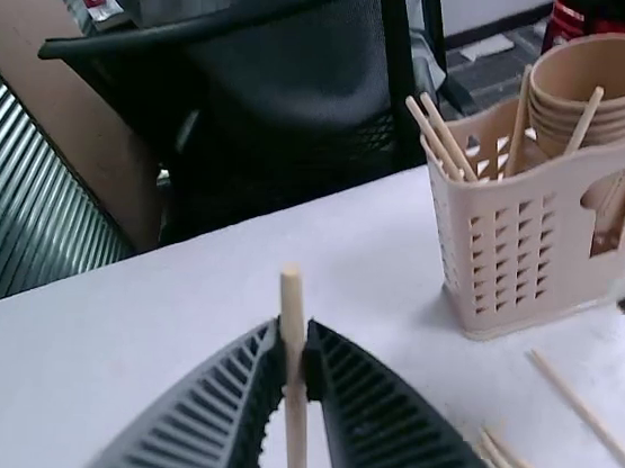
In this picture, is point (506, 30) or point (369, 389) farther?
point (506, 30)

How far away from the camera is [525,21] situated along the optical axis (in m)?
2.36

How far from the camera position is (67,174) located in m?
0.94

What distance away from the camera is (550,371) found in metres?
0.35

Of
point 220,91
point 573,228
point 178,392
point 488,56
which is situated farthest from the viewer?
point 488,56

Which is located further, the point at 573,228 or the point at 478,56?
the point at 478,56

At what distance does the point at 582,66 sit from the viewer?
1.066ft

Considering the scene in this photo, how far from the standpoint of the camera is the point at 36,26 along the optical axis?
0.93 metres

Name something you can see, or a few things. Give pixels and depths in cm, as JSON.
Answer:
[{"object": "office chair", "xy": [285, 86], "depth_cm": 69.4}]

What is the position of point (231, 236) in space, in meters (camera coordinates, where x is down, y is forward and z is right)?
(0.003, 0.559, -0.089)

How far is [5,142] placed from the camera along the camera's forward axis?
79.9cm

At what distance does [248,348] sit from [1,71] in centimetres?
89.9

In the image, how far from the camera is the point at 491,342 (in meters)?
0.37

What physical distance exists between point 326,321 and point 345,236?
104 mm

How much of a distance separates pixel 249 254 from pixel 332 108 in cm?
29.6

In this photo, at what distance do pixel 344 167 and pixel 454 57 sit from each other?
179.3cm

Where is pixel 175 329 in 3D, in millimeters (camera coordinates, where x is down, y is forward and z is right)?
(91, 487, -131)

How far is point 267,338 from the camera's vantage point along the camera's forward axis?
0.419 ft
